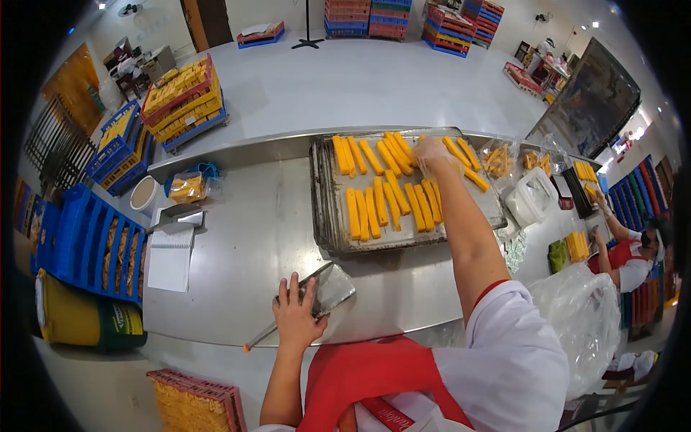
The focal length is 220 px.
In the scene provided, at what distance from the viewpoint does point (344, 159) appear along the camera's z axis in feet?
1.84

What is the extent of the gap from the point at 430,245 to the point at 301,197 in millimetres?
410

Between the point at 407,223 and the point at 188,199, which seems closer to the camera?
the point at 407,223

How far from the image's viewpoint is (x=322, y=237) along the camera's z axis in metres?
0.51

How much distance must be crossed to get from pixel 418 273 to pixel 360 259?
0.17 metres

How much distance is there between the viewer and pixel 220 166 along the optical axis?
683mm

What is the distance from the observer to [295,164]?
2.322 ft

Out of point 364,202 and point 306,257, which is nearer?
point 364,202

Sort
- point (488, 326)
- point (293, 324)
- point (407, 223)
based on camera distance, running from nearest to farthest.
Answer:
point (488, 326) < point (293, 324) < point (407, 223)

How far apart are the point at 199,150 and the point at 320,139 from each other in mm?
1860

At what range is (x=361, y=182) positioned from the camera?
539 millimetres

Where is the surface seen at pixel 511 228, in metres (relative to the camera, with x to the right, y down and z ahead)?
(0.598, 0.024, 0.667)

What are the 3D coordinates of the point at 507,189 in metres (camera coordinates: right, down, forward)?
(0.643, -0.133, 0.735)

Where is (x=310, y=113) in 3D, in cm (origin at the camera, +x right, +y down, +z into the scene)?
(-41.5, -111.4, 205.4)

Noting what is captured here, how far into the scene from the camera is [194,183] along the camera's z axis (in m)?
0.59

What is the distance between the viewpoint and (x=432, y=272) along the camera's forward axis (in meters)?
0.59

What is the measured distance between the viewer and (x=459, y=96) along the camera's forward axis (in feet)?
7.33

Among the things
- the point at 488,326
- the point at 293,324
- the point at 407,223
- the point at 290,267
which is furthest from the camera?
the point at 290,267

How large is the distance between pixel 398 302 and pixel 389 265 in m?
0.11

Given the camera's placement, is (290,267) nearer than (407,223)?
No

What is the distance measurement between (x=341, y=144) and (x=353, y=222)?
0.761ft

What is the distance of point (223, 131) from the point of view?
180.6 cm

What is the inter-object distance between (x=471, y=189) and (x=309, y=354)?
86.4 cm
